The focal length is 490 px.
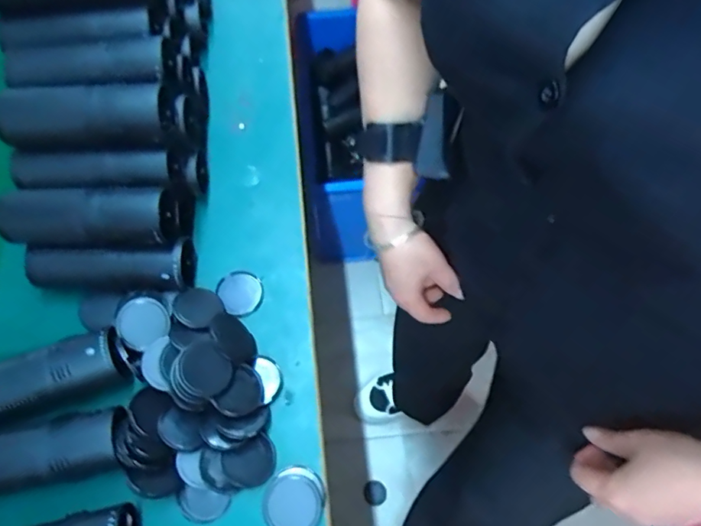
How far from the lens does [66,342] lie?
44.6 centimetres

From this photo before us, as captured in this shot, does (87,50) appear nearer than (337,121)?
Yes

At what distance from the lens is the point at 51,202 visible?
454mm

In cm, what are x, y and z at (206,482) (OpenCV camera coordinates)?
(-12.8, 19.5, 42.8)

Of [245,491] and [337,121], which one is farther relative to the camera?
[337,121]

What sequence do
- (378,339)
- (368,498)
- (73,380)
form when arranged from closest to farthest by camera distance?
(73,380)
(368,498)
(378,339)

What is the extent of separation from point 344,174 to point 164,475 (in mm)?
942

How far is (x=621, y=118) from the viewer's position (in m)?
0.191

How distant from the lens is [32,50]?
0.461m

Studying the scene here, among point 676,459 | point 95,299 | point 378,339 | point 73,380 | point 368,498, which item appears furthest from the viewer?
point 378,339

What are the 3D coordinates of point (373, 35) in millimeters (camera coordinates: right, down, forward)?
(19, -191, 418)

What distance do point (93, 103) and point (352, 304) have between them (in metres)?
0.929

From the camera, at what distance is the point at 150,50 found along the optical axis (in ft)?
1.539

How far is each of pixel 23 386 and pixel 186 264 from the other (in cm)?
18.9

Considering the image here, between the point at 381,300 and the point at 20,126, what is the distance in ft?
3.263

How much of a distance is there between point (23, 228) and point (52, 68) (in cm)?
15.7

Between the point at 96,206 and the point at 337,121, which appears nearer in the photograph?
the point at 96,206

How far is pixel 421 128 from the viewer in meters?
0.432

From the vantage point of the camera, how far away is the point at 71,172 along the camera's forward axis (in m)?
0.464

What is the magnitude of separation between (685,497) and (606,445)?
0.074 metres

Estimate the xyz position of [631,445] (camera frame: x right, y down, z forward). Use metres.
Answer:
(0.214, 0.140, 0.398)

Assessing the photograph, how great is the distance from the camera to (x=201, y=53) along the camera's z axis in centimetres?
66.0

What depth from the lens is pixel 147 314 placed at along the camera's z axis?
0.478 metres
